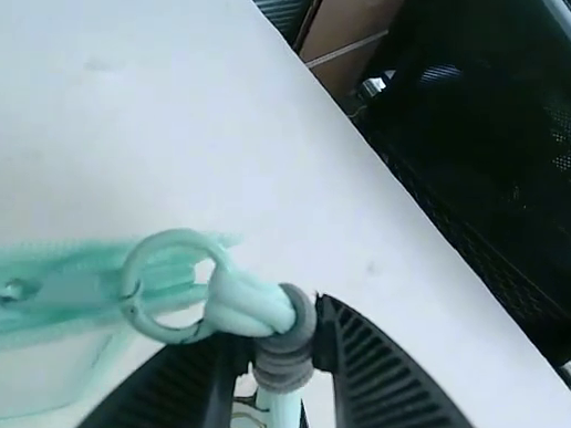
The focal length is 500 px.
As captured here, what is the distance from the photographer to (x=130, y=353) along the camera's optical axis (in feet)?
1.02

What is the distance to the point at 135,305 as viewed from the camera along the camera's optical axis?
0.12 m

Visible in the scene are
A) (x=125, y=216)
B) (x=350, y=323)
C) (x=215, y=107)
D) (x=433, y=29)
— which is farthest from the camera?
(x=433, y=29)

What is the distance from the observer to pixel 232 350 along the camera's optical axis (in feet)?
0.37

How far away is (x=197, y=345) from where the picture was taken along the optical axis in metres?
0.11

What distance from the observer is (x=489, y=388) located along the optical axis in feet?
1.34

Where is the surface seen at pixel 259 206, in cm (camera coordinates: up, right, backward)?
(0.6, -2.1, -40.2)

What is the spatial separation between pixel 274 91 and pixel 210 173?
13.0 cm

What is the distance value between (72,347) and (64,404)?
3.2 cm

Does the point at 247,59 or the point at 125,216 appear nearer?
the point at 125,216

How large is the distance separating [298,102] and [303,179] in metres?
0.09

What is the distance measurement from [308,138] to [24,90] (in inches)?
9.08

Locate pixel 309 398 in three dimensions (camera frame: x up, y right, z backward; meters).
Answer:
(-0.127, 0.016, -0.340)

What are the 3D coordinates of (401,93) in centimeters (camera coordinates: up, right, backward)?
(14.7, 14.1, -60.9)

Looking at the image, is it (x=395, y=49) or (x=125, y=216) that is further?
(x=395, y=49)

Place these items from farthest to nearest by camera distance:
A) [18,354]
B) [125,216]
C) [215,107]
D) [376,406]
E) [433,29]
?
[433,29], [215,107], [125,216], [18,354], [376,406]

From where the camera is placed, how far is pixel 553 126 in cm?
51.7

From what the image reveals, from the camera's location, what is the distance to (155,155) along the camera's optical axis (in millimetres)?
385

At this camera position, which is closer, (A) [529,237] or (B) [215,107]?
(B) [215,107]

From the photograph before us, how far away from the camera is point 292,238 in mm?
400

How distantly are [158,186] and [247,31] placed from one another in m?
0.22

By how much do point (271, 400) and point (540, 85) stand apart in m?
0.49

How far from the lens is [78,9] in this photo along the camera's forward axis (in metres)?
0.43
